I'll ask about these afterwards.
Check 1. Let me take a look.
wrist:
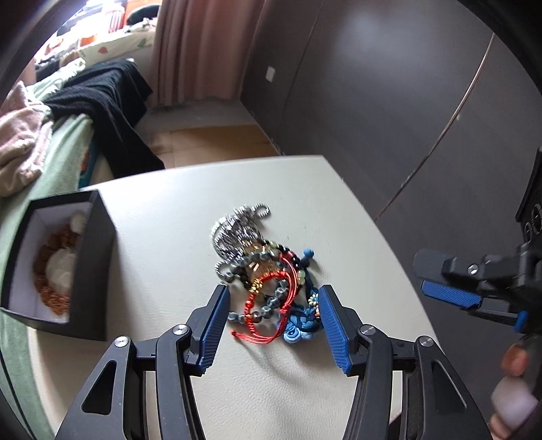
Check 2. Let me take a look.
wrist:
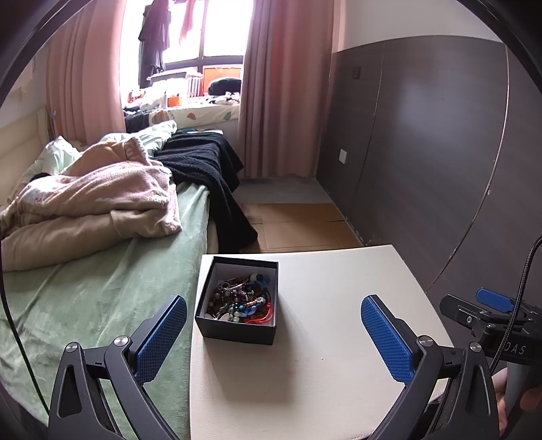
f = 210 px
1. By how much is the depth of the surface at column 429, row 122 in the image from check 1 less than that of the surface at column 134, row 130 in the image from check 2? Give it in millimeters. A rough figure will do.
904
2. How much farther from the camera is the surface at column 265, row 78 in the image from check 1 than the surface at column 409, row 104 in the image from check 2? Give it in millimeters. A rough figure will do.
379
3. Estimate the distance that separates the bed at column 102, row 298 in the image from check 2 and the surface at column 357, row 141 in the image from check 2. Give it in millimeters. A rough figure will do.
1358
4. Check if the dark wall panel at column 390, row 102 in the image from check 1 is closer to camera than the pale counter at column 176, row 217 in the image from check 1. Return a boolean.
False
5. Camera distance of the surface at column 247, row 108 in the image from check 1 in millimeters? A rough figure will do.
1315
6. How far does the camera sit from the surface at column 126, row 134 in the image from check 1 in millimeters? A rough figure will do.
501
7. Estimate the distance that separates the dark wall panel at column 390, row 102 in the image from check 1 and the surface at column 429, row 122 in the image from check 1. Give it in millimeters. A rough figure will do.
145
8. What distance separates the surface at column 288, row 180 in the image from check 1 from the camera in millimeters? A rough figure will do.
268
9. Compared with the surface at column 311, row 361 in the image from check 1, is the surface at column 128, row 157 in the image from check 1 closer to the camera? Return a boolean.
False
